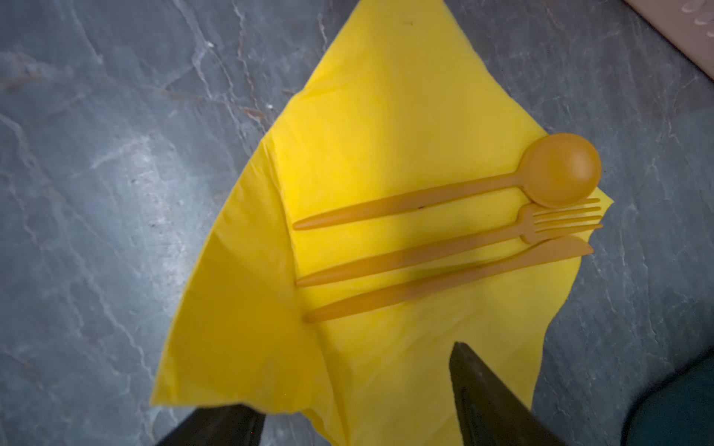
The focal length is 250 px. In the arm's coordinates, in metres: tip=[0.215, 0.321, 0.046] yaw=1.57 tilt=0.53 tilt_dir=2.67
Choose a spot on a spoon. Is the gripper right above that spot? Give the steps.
Spoon: pixel (559, 171)
Where the gripper would land: (341, 322)
Gap right in the image ~ 0.126 m
Gap up in the image ~ 0.074 m
Image right, in the arm's axes = (cos(yaw), sin(yaw)) = (cos(1.57), sin(1.57)) = (0.001, 1.000)
Image up, in the arm's axes = (-sin(yaw), cos(yaw)) = (-1.000, 0.001)
Move = gap right * image right + gap up * image up = 0.126 * (0.001, 1.000) + 0.074 * (-1.000, 0.001) = (-0.074, 0.126) m
Target = tip + move = (0.215, 0.321) + (-0.074, 0.126) = (0.141, 0.447) m
Distance to move = sqrt((-0.074)**2 + 0.126**2) = 0.146 m
Lined up (within 0.02 m)? 0.146 >= 0.02, so no
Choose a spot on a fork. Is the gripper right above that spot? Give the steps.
Fork: pixel (541, 223)
Where the gripper would land: (341, 322)
Gap right in the image ~ 0.123 m
Gap up in the image ~ 0.045 m
Image right, in the arm's axes = (cos(yaw), sin(yaw)) = (cos(1.57), sin(1.57)) = (0.001, 1.000)
Image up, in the arm's axes = (-sin(yaw), cos(yaw)) = (-1.000, 0.001)
Move = gap right * image right + gap up * image up = 0.123 * (0.001, 1.000) + 0.045 * (-1.000, 0.001) = (-0.045, 0.123) m
Target = tip + move = (0.215, 0.321) + (-0.045, 0.123) = (0.170, 0.444) m
Distance to move = sqrt((-0.045)**2 + 0.123**2) = 0.131 m
Lined up (within 0.02 m)? 0.131 >= 0.02, so no
